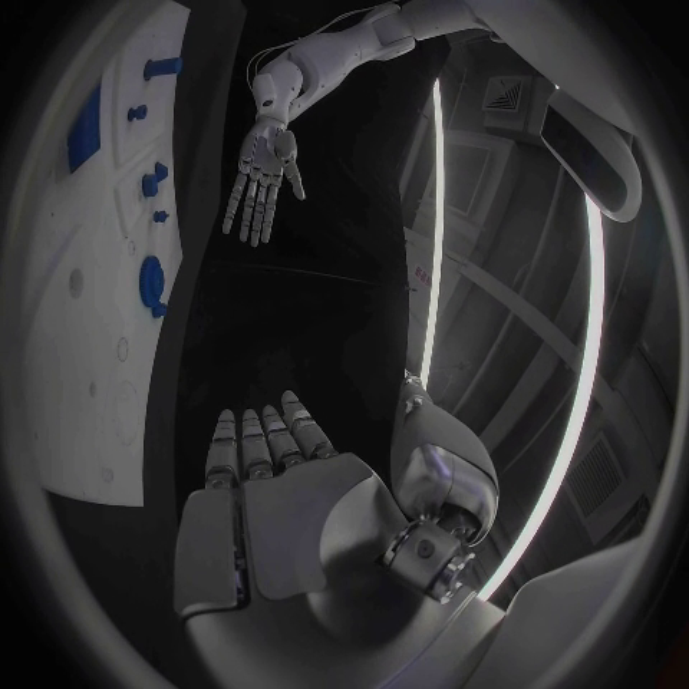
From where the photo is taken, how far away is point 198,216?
454 mm

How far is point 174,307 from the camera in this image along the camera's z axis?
0.359 m

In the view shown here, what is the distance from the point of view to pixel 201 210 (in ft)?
1.564

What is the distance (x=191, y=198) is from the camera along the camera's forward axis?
0.359m

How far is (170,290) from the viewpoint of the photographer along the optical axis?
32.6 cm
